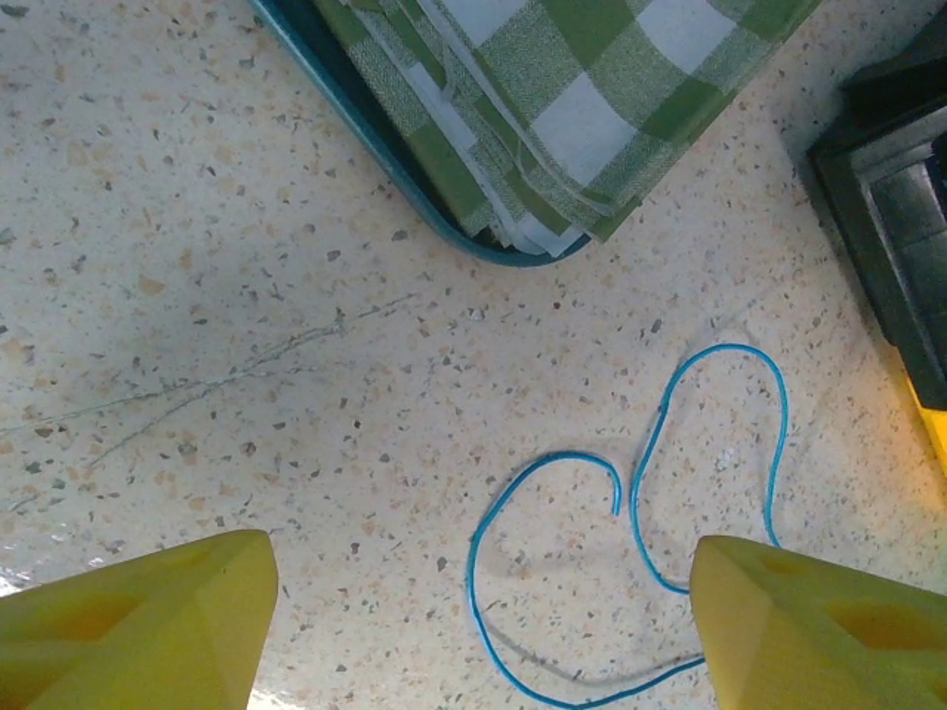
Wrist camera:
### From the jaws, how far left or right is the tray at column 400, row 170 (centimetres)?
Just about 2.0 centimetres to the left.

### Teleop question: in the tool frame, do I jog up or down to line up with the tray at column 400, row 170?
Move up.

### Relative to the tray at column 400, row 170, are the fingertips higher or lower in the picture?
In the picture, the fingertips appear lower than the tray at column 400, row 170.

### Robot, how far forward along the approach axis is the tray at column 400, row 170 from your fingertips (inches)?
2.9 inches in the pointing direction.

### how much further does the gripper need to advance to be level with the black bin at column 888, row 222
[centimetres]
Close to 12.5 centimetres.

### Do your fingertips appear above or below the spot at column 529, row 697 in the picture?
The fingertips appear above the spot at column 529, row 697 in the picture.

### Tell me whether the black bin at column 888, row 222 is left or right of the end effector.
For the black bin at column 888, row 222, it's right.

